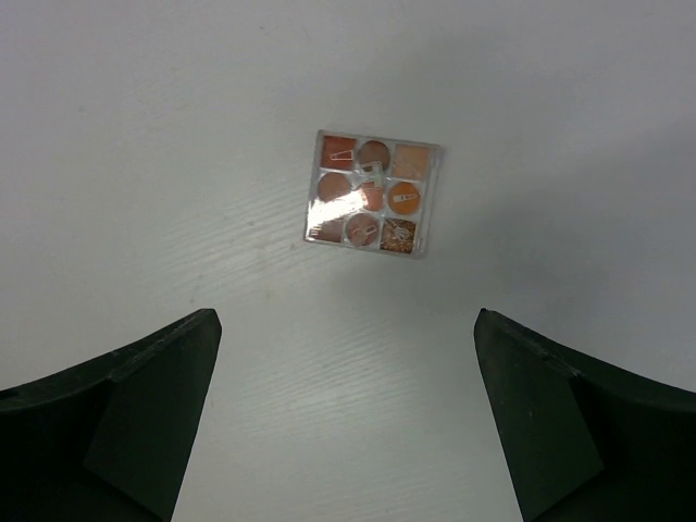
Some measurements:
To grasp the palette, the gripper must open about seven centimetres.
